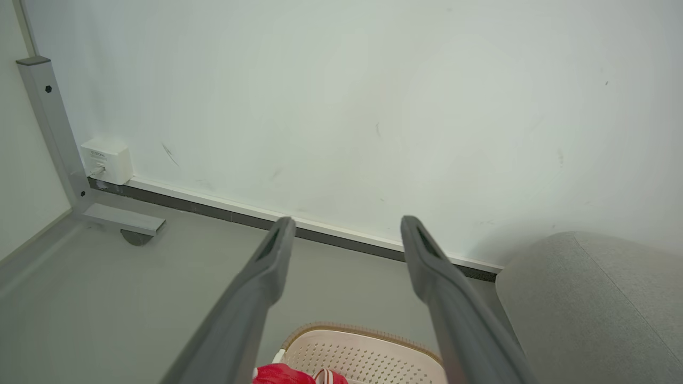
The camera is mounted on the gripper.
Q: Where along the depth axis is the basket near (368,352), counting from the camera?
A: 45.7 centimeters.
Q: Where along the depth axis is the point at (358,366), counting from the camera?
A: 47.7 centimeters.
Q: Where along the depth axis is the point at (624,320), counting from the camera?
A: 39.1 centimeters.
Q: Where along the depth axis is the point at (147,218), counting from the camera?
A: 58.6 centimeters.
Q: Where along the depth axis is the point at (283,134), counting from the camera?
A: 59.2 centimeters.
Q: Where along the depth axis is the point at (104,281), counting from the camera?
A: 52.5 centimeters.
